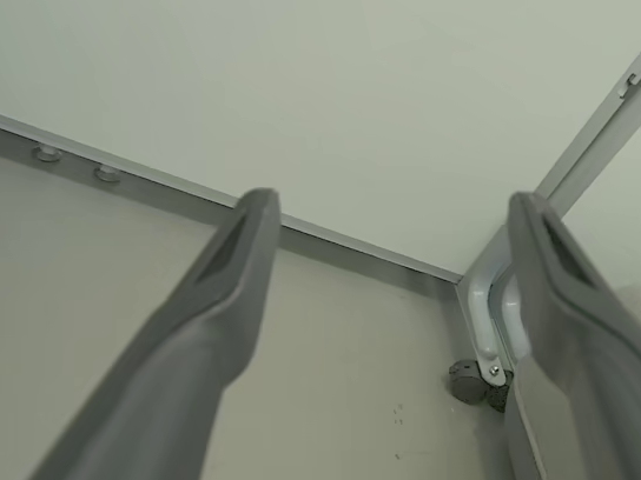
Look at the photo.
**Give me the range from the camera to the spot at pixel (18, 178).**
0.822 metres

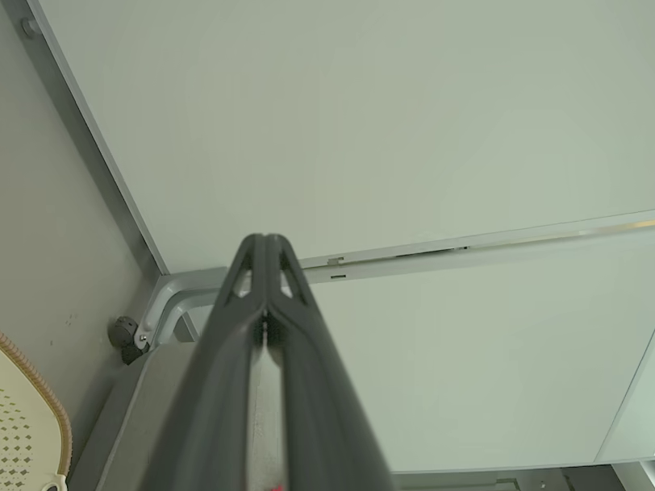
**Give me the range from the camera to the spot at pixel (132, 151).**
0.724 metres

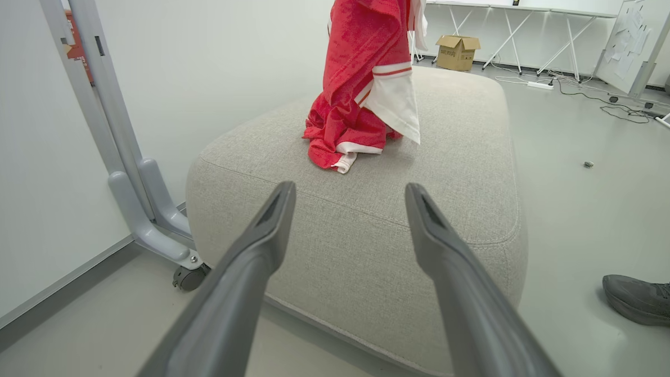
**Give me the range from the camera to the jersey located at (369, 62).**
0.340 metres

